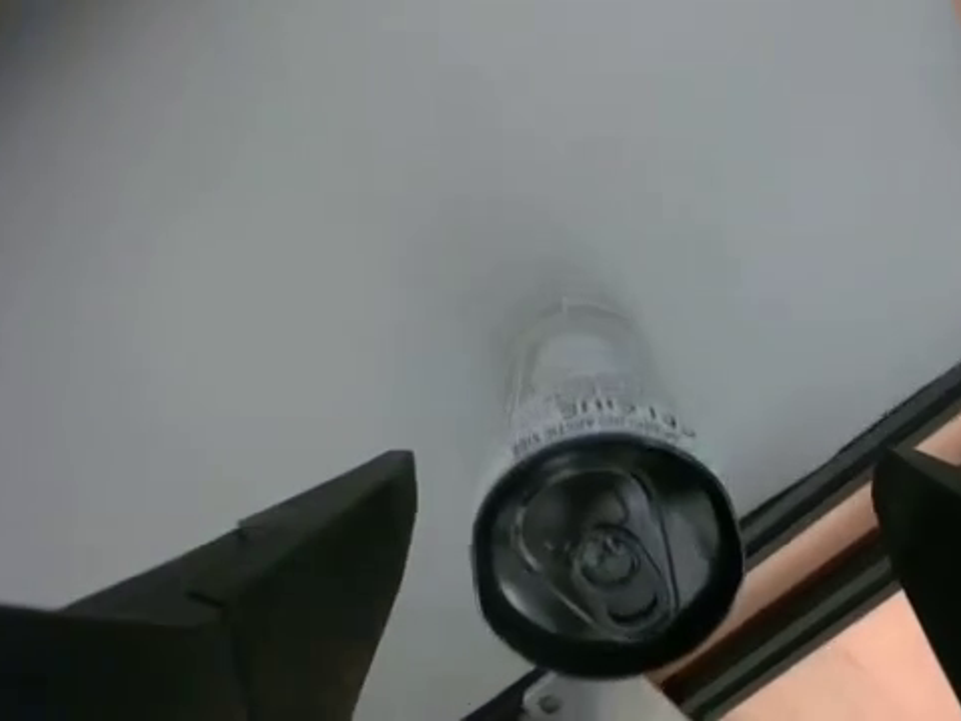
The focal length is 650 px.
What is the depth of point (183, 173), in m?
0.246
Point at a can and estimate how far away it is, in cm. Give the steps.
Location: (609, 557)
Edges: (471, 559), (695, 439)
Size in the image = √((695 - 471)² + (559 - 439)²) = 254 px
Actual size ≈ 4.8 cm
Distance = focal length × actual size / size in the image = 650 × 4.8 / 254 = 12.3 cm
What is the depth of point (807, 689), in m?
0.302
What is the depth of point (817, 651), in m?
0.295
